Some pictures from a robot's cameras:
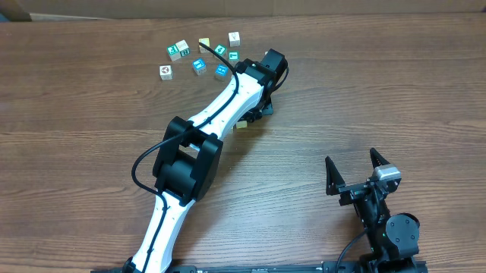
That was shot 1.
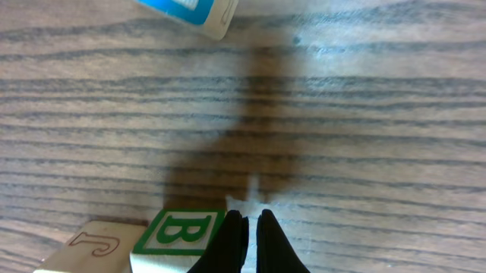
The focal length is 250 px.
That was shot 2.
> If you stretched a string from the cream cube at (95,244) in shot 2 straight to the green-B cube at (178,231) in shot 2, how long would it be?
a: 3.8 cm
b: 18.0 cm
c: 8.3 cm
a
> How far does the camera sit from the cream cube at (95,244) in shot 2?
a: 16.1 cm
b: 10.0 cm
b
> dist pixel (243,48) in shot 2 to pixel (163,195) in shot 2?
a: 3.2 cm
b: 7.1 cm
b
